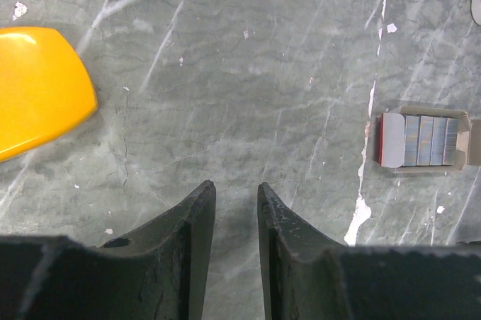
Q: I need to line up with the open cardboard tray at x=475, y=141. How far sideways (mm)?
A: For the open cardboard tray: 180 millimetres right.
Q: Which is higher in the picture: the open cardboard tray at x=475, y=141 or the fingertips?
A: In the picture, the open cardboard tray at x=475, y=141 appears higher than the fingertips.
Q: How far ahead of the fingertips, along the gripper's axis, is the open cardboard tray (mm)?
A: Roughly 74 millimetres.
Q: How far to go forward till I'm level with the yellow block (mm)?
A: Around 6 millimetres forward.
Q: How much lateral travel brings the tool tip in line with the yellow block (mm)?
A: 77 millimetres left, roughly.
